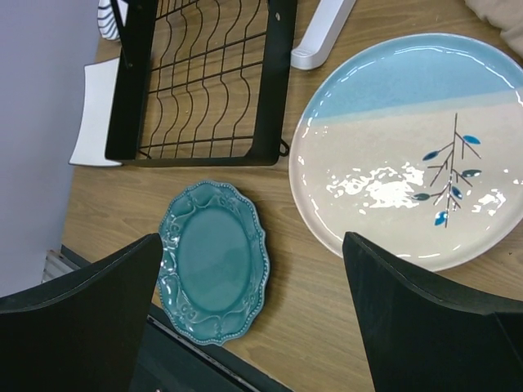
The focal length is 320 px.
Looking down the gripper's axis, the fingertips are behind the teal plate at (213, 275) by 0.11 m.
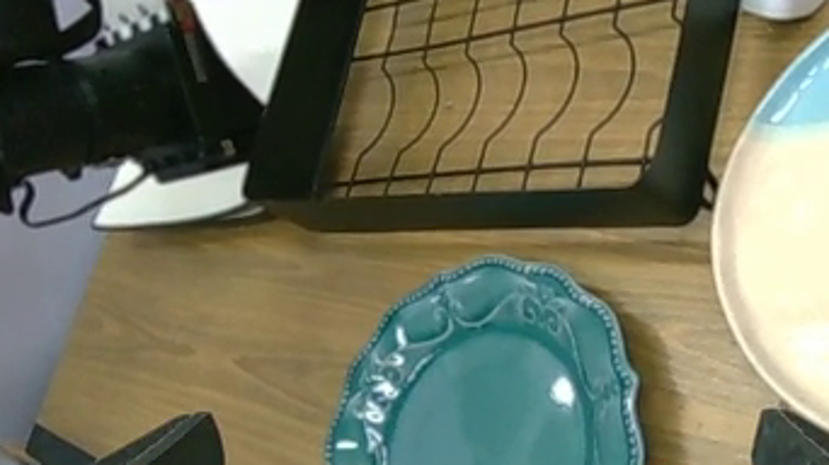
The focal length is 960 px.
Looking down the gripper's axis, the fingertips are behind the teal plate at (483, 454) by 0.18 m.
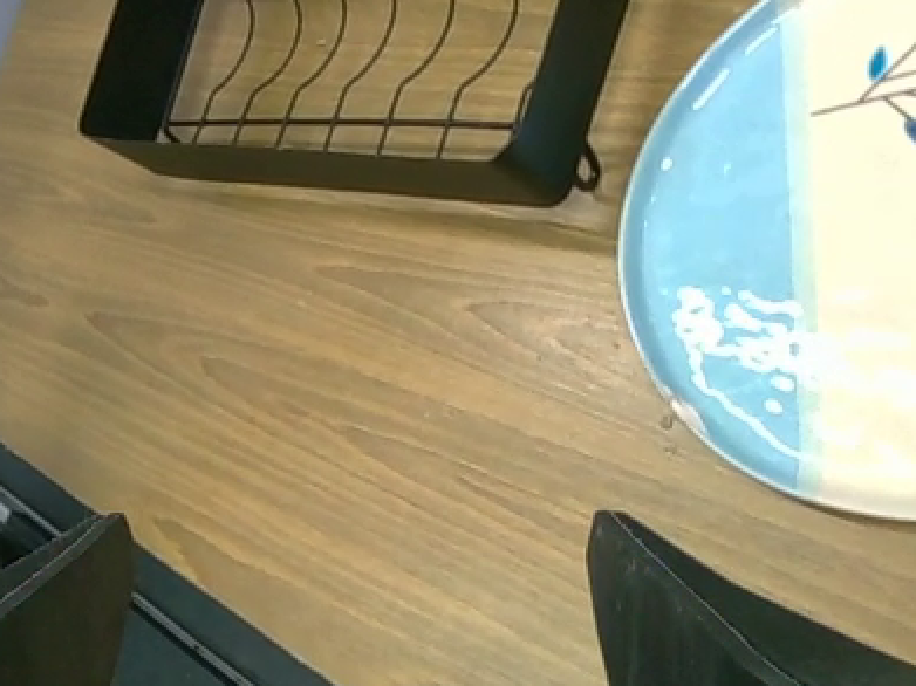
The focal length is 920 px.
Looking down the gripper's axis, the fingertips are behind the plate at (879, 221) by 0.17 m.
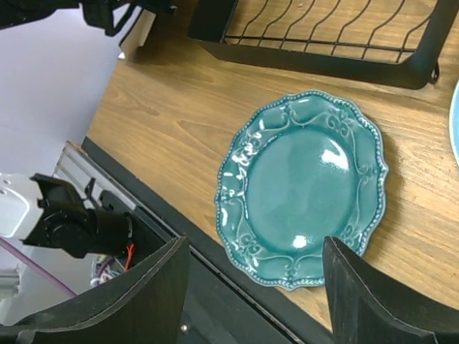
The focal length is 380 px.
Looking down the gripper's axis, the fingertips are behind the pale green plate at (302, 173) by 0.19 m.
